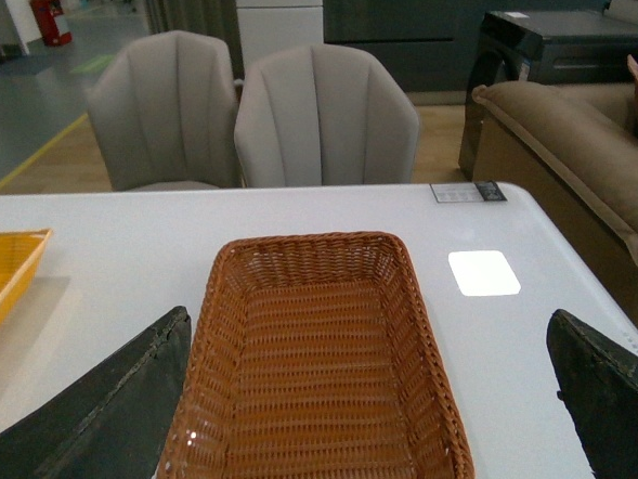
The side of the gripper that the basket at (324, 361) is on is the left.
Measured from the camera, the basket at (324, 361) is 48.1 cm away.
